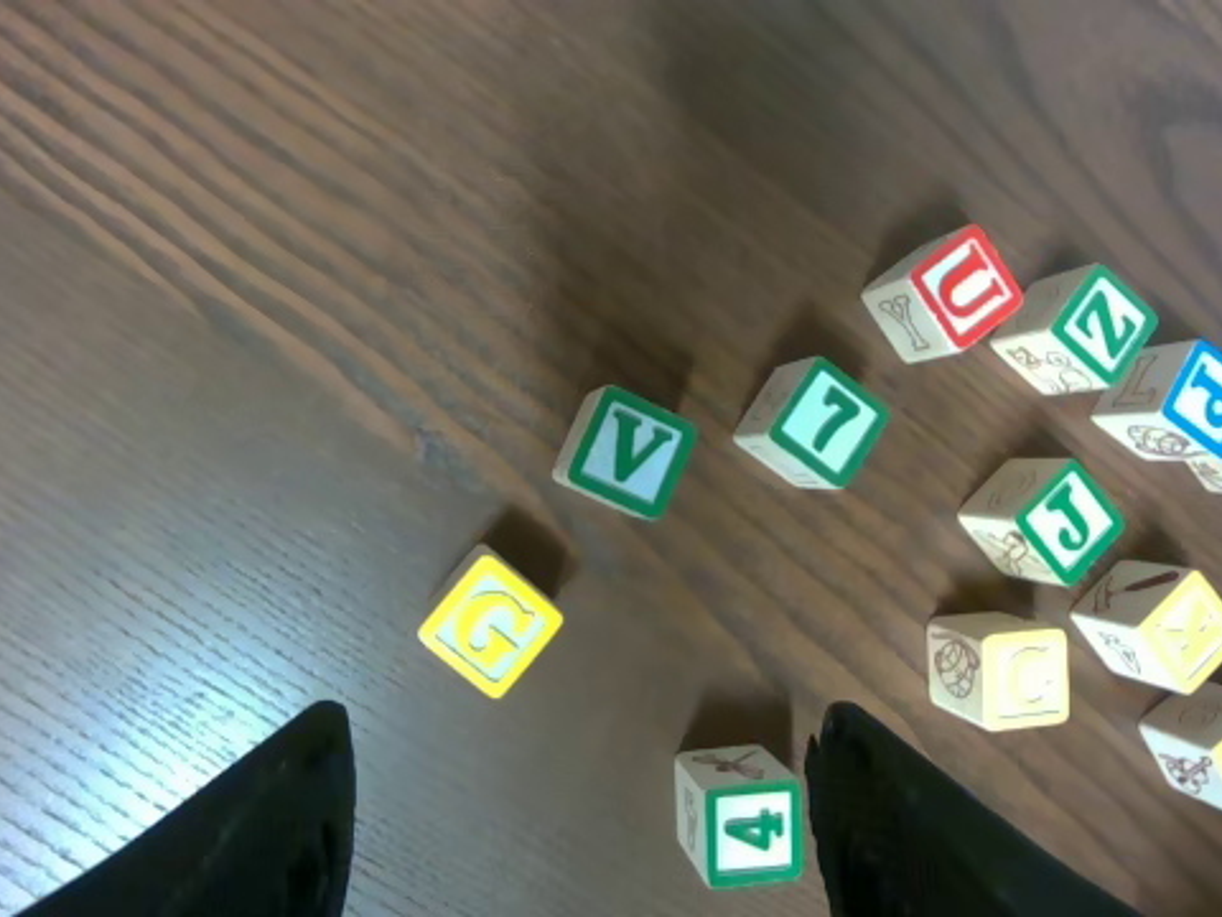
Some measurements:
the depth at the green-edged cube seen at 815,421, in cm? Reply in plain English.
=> The estimated depth of the green-edged cube seen at 815,421 from the camera is 24.5 cm.
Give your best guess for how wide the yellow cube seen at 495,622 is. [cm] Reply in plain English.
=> The width of the yellow cube seen at 495,622 is 3.1 cm.
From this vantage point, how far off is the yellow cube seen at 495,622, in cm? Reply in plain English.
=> Looking through the camera, the yellow cube seen at 495,622 is about 22.9 cm away.
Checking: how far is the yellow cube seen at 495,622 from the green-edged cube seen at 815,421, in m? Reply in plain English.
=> The 3D distance between the yellow cube seen at 495,622 and the green-edged cube seen at 815,421 comes to 0.110 m.
